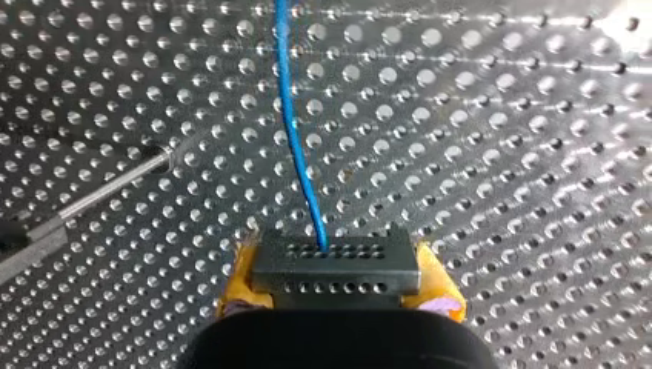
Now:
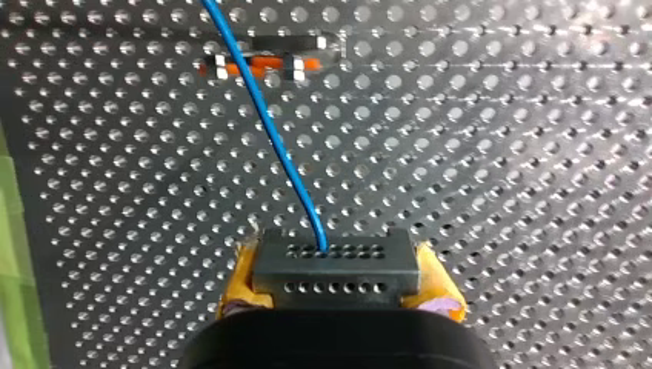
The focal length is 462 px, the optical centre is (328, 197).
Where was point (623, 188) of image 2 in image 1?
hidden
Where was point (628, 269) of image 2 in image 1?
out of view
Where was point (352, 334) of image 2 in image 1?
on the gripper
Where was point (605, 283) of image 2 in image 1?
out of view
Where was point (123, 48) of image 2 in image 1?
out of view
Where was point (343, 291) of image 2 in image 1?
moved
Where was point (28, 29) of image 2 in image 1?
out of view
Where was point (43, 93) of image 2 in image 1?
out of view
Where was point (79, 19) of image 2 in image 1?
out of view
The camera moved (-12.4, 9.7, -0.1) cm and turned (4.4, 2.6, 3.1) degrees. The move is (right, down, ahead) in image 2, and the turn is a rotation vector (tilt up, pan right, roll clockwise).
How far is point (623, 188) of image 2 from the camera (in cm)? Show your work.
Match in image 1: hidden, so can't triangulate
Depth ≈ 29.7 cm
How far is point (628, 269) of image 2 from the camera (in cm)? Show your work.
Match in image 1: out of view, so can't triangulate
Depth ≈ 31.6 cm
